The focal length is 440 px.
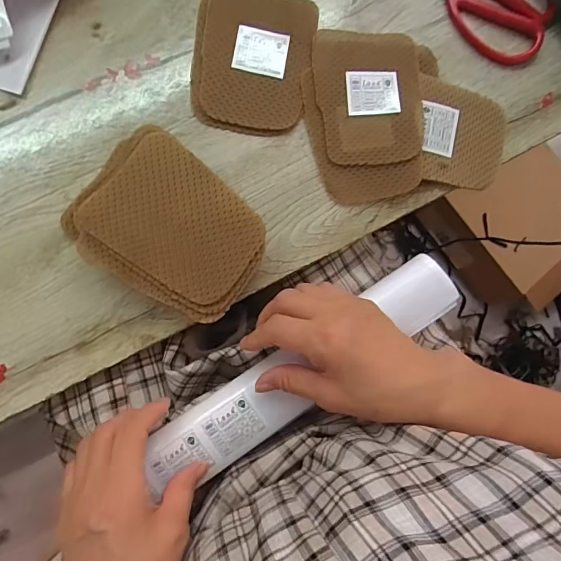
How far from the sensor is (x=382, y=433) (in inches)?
11.49

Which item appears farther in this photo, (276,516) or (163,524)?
(163,524)

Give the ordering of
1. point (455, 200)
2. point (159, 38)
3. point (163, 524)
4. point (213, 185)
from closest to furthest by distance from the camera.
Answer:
point (163, 524) → point (213, 185) → point (159, 38) → point (455, 200)

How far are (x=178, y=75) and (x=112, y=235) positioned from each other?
0.158 m

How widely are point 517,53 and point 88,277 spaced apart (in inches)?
17.12

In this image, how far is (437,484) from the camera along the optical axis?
222mm

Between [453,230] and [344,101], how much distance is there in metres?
0.580

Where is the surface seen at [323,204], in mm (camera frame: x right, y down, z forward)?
(37, -65, 384)

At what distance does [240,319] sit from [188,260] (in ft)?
0.269

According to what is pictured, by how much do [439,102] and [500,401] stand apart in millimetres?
261

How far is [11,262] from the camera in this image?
35.0 cm

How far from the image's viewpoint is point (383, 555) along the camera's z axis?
187 mm

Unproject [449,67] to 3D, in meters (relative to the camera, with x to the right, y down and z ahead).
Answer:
(0.157, -0.197, 0.411)

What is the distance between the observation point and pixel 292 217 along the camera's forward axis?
0.381m

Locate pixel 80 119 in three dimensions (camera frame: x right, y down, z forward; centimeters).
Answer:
(-16.6, -13.3, 36.7)

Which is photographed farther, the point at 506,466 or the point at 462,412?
the point at 462,412

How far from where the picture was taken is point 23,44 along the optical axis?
1.202ft

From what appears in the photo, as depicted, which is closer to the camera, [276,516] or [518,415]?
[276,516]

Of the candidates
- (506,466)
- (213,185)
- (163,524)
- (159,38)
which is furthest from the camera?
(159,38)

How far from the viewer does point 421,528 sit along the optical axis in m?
0.200

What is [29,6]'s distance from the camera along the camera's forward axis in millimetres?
366

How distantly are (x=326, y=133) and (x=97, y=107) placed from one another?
0.636 ft

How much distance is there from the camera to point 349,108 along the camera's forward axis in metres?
0.386
